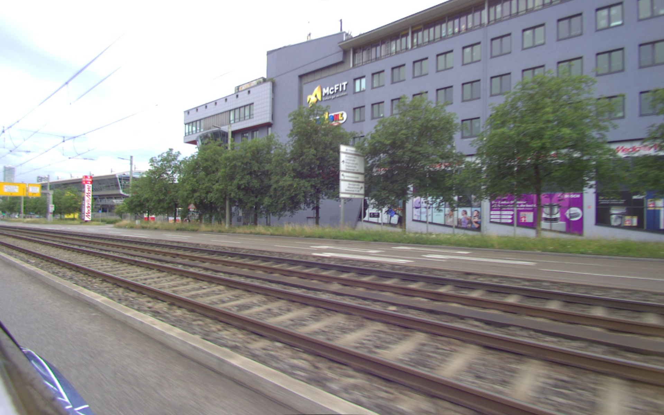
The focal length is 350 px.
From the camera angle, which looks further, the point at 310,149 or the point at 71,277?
the point at 310,149

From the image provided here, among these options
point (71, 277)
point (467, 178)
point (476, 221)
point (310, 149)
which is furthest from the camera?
point (476, 221)

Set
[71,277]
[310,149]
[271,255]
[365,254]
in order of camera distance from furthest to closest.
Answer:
1. [310,149]
2. [365,254]
3. [271,255]
4. [71,277]

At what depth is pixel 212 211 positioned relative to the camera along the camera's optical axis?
41.1m

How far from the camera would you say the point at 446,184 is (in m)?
22.8

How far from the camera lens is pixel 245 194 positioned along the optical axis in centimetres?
3468

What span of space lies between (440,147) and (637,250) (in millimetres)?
11860

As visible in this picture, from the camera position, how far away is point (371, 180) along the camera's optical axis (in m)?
28.5

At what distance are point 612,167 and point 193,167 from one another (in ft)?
122

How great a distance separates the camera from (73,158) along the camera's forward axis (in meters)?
25.7

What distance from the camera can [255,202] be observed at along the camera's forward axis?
3329cm

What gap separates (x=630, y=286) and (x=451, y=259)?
5.69 meters

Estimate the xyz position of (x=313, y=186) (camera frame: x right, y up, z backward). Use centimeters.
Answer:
(-112, 161, -2897)

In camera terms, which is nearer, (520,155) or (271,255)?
(271,255)

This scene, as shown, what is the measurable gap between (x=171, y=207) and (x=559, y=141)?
41146mm

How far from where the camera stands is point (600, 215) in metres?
27.1

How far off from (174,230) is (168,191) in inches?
321

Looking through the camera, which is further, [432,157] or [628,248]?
[432,157]

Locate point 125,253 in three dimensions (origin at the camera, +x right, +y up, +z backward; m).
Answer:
(-7.54, -1.70, -12.88)

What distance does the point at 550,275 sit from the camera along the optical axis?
341 inches

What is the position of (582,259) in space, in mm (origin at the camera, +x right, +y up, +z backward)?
(10075, -2037, -13572)

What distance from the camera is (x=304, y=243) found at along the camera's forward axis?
67.4 ft

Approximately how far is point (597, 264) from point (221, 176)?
31520 millimetres
